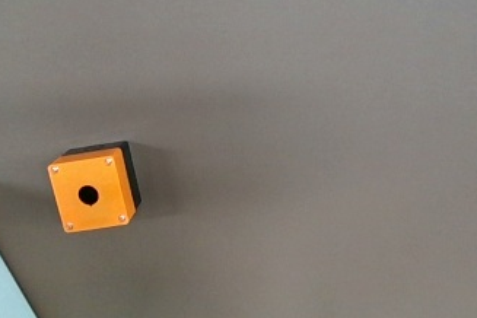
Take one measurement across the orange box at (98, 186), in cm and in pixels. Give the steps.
True size ≈ 8.5 cm
Opposite edges: (55, 196), (135, 178)
Size in the image = √((135 − 55)² + (196 − 178)²) = 82 px
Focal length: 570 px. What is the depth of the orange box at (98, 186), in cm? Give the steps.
Distance = focal length × true size / size in the image = 570 × 8.5 / 82 = 59.1 cm
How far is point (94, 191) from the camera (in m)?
0.610
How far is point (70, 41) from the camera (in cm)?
62.0
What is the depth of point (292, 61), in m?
0.623
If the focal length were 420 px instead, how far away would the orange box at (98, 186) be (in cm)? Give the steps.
Distance = focal length × true size / size in the image = 420 × 8.5 / 82 = 43.5 cm
